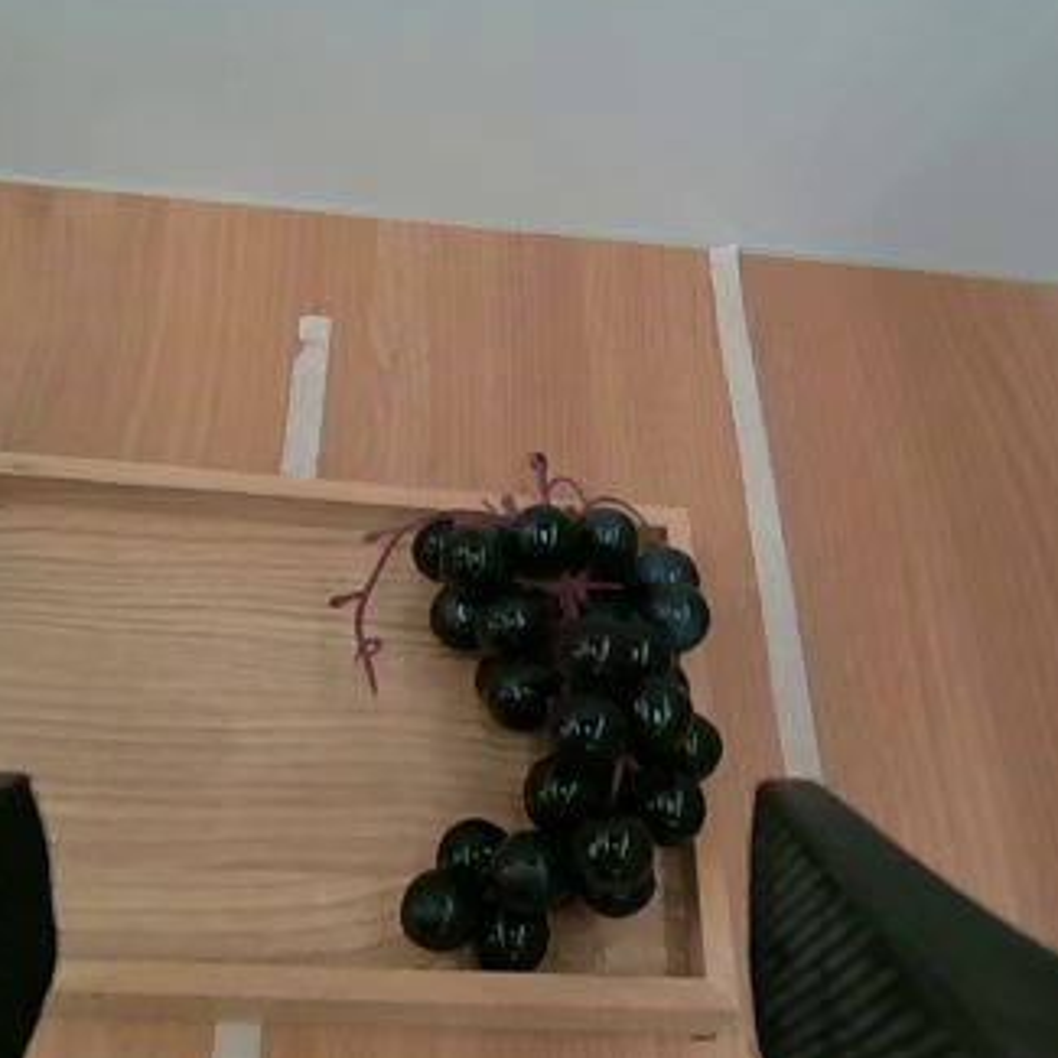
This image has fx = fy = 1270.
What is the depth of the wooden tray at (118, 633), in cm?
37.6
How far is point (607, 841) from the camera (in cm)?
31.4
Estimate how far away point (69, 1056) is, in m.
0.318
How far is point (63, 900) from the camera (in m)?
0.337
